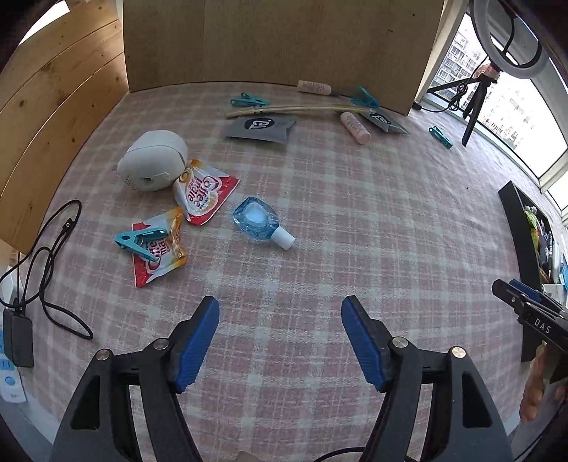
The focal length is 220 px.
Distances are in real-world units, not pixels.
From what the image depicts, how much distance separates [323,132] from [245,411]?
0.311 m

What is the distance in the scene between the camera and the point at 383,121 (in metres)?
0.283

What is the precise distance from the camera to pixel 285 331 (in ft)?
0.525

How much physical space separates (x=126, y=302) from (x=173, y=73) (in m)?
0.378

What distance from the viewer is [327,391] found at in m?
0.142

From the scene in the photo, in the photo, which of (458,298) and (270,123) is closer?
(458,298)

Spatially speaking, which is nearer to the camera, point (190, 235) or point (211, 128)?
point (190, 235)

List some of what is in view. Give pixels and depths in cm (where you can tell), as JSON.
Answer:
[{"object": "teal clothespin", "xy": [140, 242], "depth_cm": 16.6}, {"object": "long thin stick", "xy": [294, 108], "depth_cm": 25.2}, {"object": "red-and-white Coffee-mate sachet", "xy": [204, 194], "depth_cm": 19.7}, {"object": "pale pink tube", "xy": [355, 128], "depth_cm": 24.5}, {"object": "cardboard backdrop", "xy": [280, 39]}, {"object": "small blue sanitizer bottle", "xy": [261, 220], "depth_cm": 17.9}]

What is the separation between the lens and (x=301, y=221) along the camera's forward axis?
0.655 feet

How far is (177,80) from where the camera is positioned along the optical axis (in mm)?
284

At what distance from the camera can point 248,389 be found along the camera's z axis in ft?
0.454

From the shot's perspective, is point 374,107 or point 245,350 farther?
point 374,107

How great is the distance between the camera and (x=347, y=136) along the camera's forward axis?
25.8 cm

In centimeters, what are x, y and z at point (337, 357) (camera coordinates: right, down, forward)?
(4.5, 9.4, 15.4)

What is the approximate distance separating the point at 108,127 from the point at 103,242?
0.748ft

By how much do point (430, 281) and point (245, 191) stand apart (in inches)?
8.39

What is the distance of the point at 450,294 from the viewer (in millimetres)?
184

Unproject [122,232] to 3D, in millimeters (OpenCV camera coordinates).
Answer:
(-146, -7, 163)
